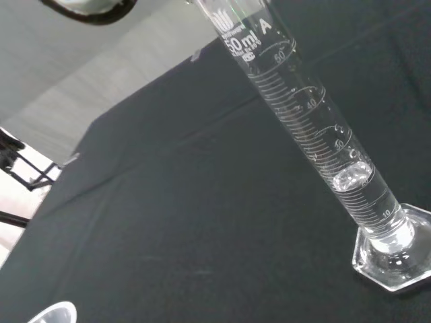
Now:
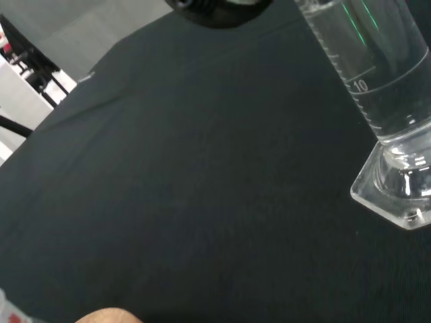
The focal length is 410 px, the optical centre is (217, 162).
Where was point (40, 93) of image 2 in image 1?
[9, 174]
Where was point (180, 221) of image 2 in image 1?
[208, 289]
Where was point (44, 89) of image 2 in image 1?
[11, 168]
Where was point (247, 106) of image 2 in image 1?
[241, 175]
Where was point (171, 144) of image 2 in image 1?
[179, 217]
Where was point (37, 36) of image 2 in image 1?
[4, 120]
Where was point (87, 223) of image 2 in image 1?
[117, 304]
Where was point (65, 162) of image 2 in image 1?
[75, 247]
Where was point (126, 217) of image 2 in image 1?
[155, 293]
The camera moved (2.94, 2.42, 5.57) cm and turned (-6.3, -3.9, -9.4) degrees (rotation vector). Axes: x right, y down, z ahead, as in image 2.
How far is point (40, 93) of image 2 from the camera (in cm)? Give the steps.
Match in image 1: (9, 174)
Lens distortion: small
With the camera's turn undone = (9, 174) rotated by (6.3, 3.9, 9.4) degrees = (46, 98)
Disparity in x = 46 - 40 = 6 px, too small to triangulate
Depth by eye ~ 360.1 cm
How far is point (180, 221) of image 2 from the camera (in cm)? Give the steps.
Match in image 1: (208, 289)
Lens distortion: small
With the camera's turn undone = (208, 289) rotated by (6.3, 3.9, 9.4) degrees = (219, 240)
Disparity in x = 219 - 180 = 39 px
Pixels from centre = 219 - 217 = 2 px
Depth = (focal length * move right - pixels from centre * move ahead) / disparity = (410 * 2.94 - 2 * 5.57) / 39 = (1205.4 - 11.14) / 39 = 1194.26 / 39 = 30.6 cm
